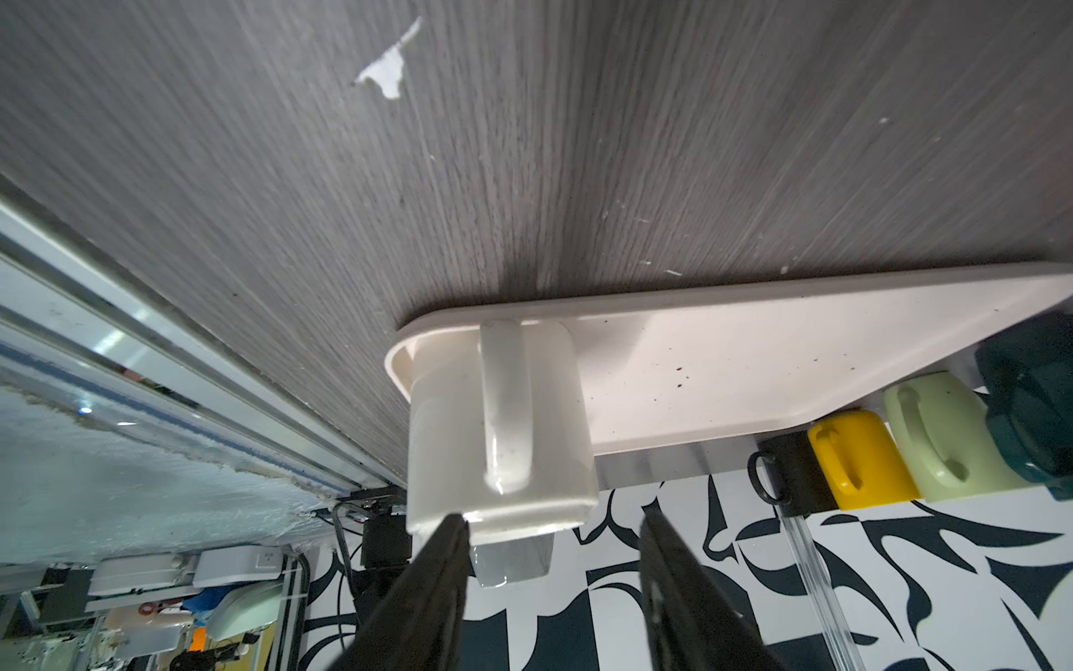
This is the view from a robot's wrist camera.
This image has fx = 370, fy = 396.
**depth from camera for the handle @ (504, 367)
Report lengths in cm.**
Approximately 13.1 centimetres.

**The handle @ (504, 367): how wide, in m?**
Approximately 0.016 metres.

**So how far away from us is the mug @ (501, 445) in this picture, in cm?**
Approximately 12.6 centimetres.

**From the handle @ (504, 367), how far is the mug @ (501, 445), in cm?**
Approximately 2.5 centimetres.

